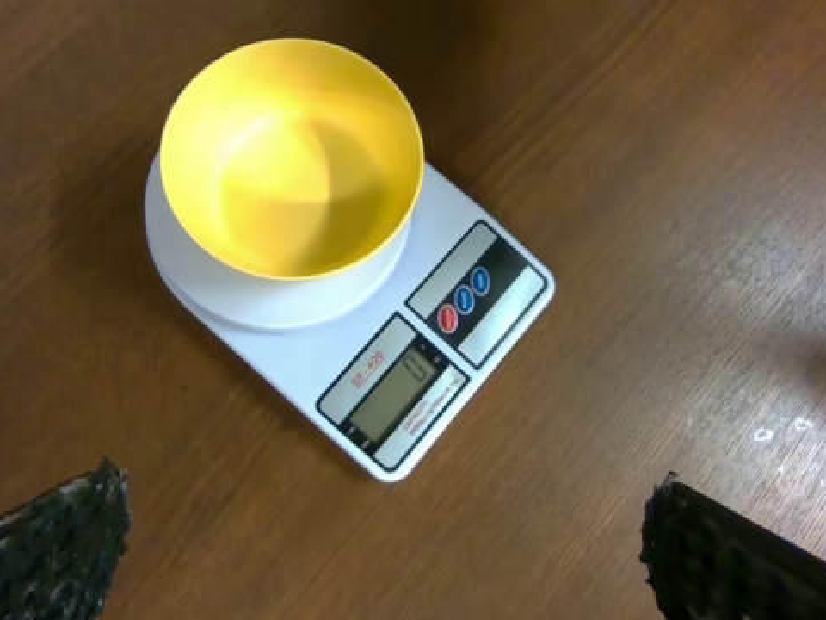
the white scale at (x=377, y=343) depth along approach from the fingertips (millimeters): 195
hand-frame displacement to the round pale-yellow plastic bowl at (x=293, y=148) (millimeters; count right and down and forward as positive): [-54, -18, 236]
the display at (x=412, y=372) lateral offset from jaws (millimeters; count right as positive): 10
the display at (x=412, y=372) forward separation from the fingertips along the tool axis (millimeters): 189
sideways alignment to the white scale at (x=377, y=343) (millimeters; positive means right): -9
